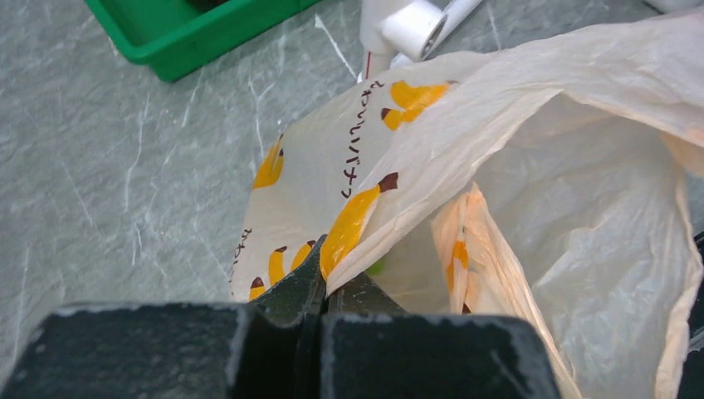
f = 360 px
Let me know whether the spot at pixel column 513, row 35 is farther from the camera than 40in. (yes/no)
no
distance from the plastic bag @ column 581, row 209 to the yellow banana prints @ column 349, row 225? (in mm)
199mm
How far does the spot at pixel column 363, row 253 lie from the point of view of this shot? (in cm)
10.3cm
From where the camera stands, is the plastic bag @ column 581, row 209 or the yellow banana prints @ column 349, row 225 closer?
the yellow banana prints
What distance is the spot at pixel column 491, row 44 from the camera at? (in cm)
42.8cm
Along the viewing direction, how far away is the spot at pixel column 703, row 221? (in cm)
38.6cm
